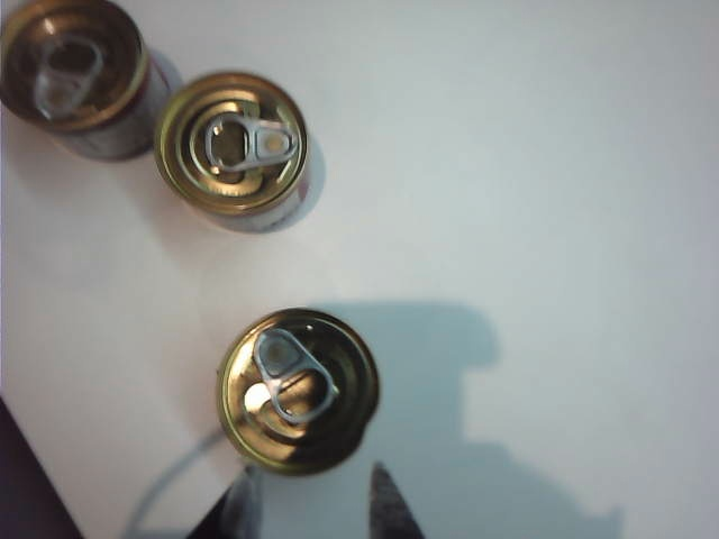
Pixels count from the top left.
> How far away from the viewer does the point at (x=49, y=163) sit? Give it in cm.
21.5 cm.
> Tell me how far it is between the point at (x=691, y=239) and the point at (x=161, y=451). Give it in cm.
24.5 cm.
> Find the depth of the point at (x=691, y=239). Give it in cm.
23.3 cm.
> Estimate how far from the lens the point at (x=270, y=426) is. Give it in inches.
6.7 in.
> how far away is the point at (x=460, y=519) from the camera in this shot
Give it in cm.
20.7 cm.
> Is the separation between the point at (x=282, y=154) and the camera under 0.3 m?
Yes.
